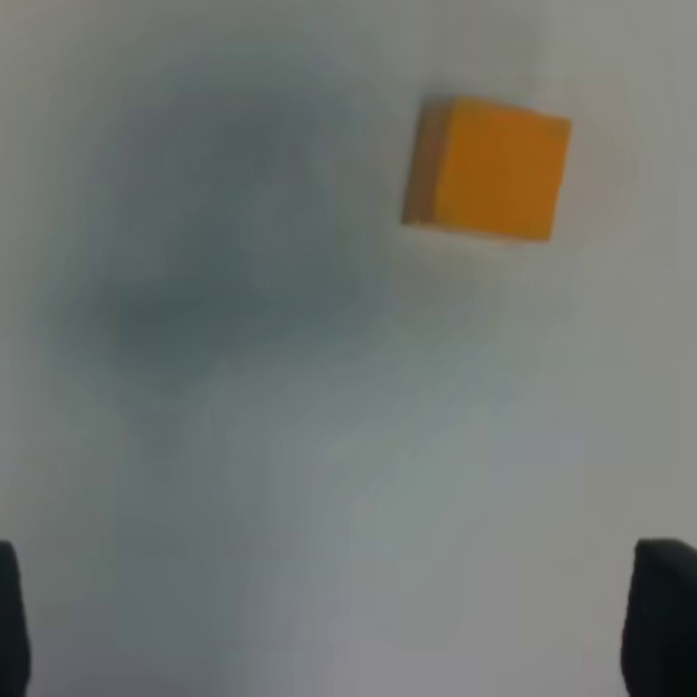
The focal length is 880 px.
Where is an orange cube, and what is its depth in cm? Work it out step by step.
Location: (488, 166)
Edge pixels: (412, 156), (561, 181)
Span in the image = sqrt((561 - 412)**2 + (181 - 156)**2) = 151 px
True span ~ 5.4 cm
Distance from the camera = focal length * true span / span in the image = 880 * 5.4 / 151 = 31.5 cm
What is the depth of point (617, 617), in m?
0.351
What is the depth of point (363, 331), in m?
0.327
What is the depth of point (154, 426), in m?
0.316
